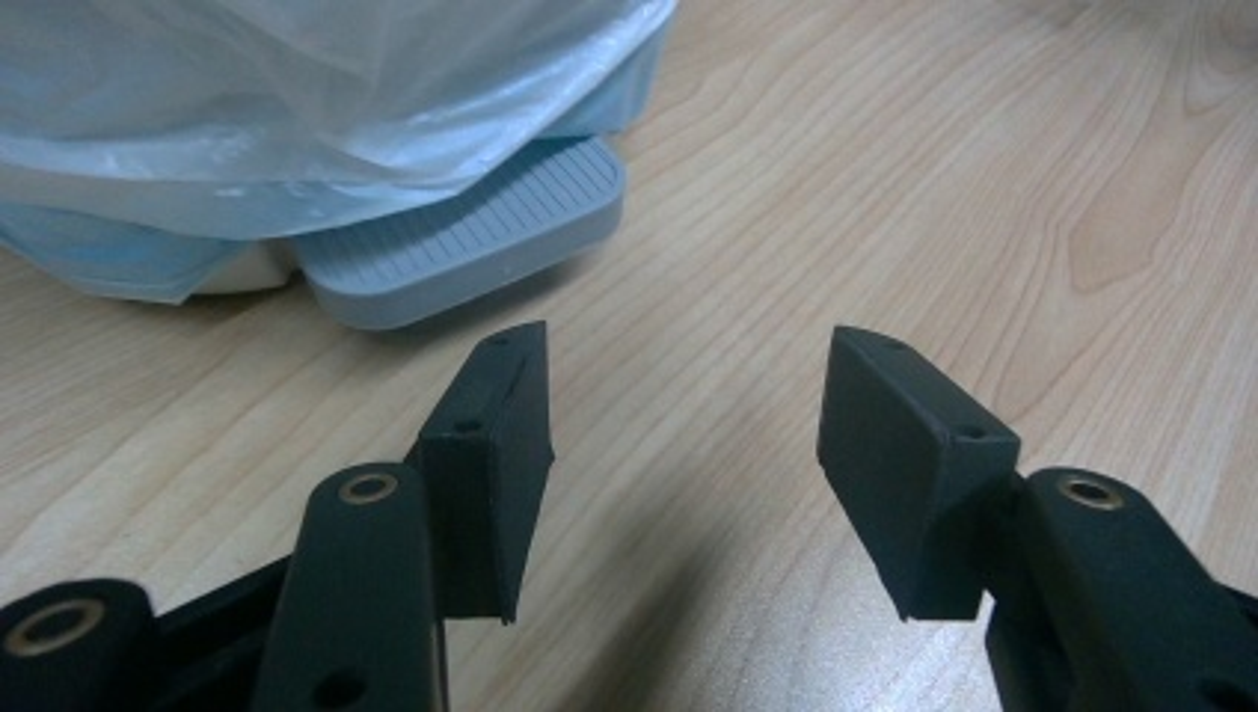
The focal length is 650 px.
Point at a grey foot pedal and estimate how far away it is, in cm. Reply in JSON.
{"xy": [399, 265], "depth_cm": 11.8}
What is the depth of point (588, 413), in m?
0.140
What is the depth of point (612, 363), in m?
0.148
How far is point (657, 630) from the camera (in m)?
0.117
